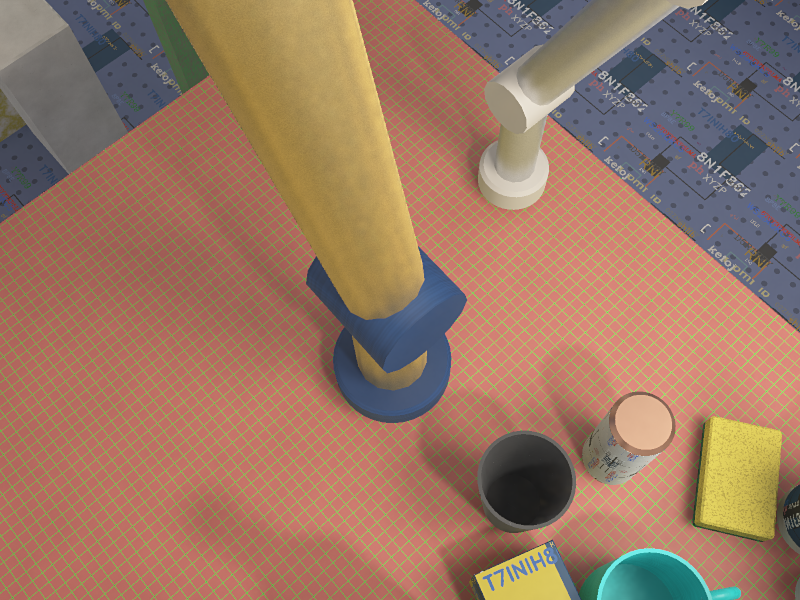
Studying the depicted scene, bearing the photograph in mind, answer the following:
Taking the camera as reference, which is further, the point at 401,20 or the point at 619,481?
the point at 401,20

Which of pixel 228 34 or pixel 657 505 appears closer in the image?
pixel 228 34

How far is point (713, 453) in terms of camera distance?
79.6 cm

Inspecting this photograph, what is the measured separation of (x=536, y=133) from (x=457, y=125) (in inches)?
6.45

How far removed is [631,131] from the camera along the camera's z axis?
195.5 cm

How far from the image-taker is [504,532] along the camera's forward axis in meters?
0.80

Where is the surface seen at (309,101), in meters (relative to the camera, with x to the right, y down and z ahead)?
(-0.036, -0.080, 0.351)

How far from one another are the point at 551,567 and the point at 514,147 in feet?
1.26

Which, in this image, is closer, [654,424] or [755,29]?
[654,424]

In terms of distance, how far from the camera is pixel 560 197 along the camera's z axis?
0.93m

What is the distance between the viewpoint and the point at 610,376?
85.3cm

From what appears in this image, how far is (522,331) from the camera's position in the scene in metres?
0.87

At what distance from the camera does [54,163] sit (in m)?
1.95

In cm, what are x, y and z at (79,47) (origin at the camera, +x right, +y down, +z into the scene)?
(-60.3, -47.5, 164.6)

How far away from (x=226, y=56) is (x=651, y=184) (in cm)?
170.7

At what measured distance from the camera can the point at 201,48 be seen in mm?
323

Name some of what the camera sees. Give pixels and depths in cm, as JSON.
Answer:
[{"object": "cup", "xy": [525, 481], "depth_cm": 81.2}, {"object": "sponge", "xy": [738, 479], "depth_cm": 78.7}]

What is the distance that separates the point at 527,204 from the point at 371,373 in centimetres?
26.4
